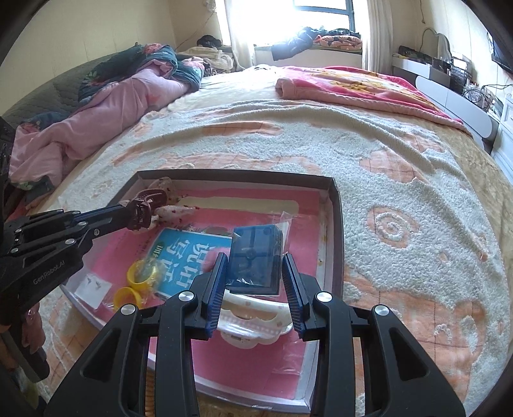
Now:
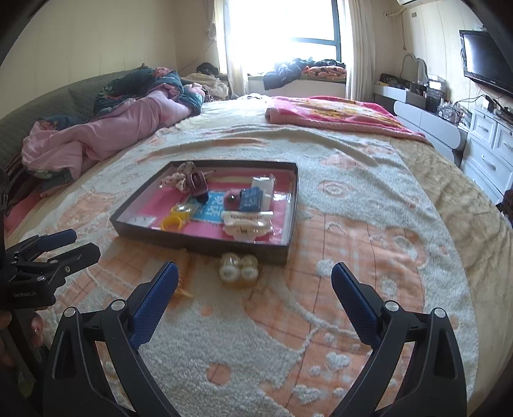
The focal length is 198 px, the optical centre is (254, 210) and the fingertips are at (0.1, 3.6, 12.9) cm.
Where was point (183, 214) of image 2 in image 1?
[143, 285]
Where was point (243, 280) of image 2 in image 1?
out of view
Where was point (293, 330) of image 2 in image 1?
out of view
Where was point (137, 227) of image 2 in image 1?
[84, 306]
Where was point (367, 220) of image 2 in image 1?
[436, 295]
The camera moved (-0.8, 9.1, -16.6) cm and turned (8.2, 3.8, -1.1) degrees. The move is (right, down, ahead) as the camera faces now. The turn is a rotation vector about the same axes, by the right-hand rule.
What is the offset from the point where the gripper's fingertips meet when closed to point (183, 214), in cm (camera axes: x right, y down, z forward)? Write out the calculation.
In image 1: (143, 285)
Lens distortion: too large to triangulate
Depth by eye ≈ 31.3 cm
Right of the camera ≈ -11.7 cm
Down from the camera ≈ 0.6 cm
From the fingertips = (right, down, depth) − fingertips = (-11.7, 0.6, 31.3) − (0.1, 3.6, 12.9) = (-11.8, -3.0, 18.4) cm
Would the fingertips close on that exact spot? no
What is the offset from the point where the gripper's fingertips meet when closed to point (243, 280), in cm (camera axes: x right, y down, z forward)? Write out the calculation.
In image 1: out of view, so can't triangulate
Depth by eye ≈ 21.1 cm
Right of the camera ≈ -1.3 cm
Down from the camera ≈ 7.9 cm
From the fingertips = (right, down, depth) − fingertips = (-1.3, 7.9, 21.1) − (0.1, 3.6, 12.9) = (-1.4, 4.3, 8.2) cm
Would the fingertips close on that exact spot? no
